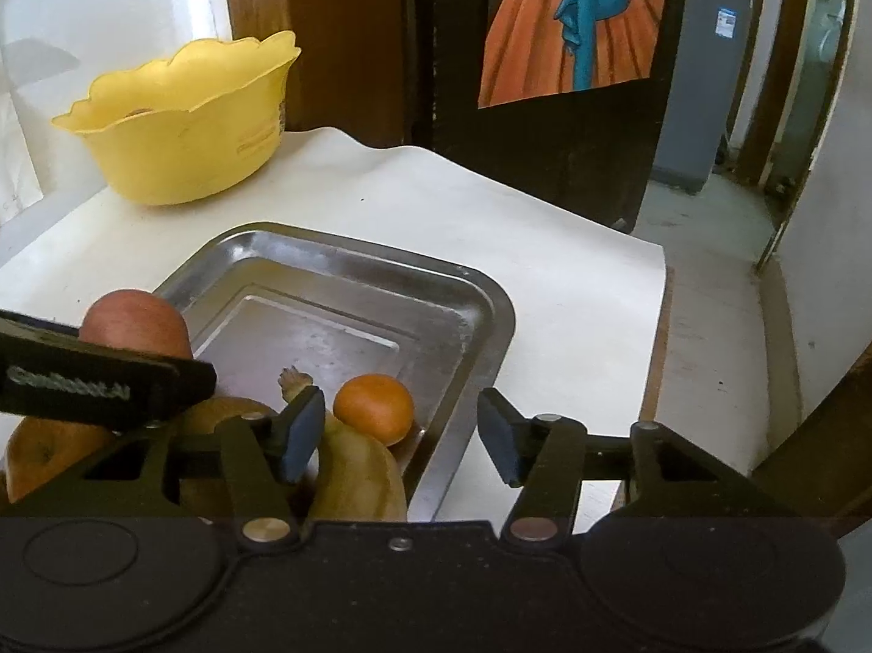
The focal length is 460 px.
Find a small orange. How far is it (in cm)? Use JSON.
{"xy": [374, 407], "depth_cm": 17.3}
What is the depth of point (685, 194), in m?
1.51
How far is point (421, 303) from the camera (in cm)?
25.2
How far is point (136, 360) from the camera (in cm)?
11.8
